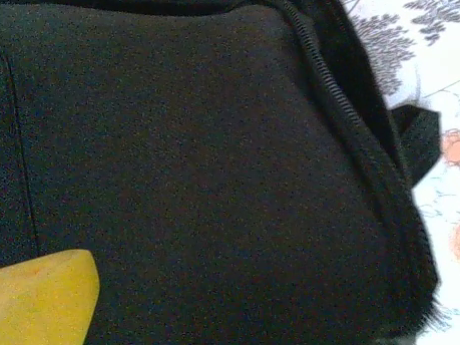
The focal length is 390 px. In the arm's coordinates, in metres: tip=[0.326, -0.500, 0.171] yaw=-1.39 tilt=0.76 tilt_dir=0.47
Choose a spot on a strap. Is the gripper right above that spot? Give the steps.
Strap: pixel (417, 124)
Spot straight below the gripper: (347, 244)
Gap right in the image ~ 0.043 m
Gap up in the image ~ 0.063 m
Image right, in the arm's axes = (cos(yaw), sin(yaw)) = (cos(-1.39), sin(-1.39)) = (0.180, -0.984)
Image up, in the arm's axes = (-sin(yaw), cos(yaw)) = (0.984, 0.180)
Move = gap right * image right + gap up * image up = 0.043 * (0.180, -0.984) + 0.063 * (0.984, 0.180) = (0.070, -0.031) m
New position = tip + move = (0.326, -0.500) + (0.070, -0.031) = (0.396, -0.531) m
Distance to move = sqrt(0.070**2 + (-0.031)**2) = 0.077 m
Lined up (within 0.02 m)? 0.077 >= 0.02, so no
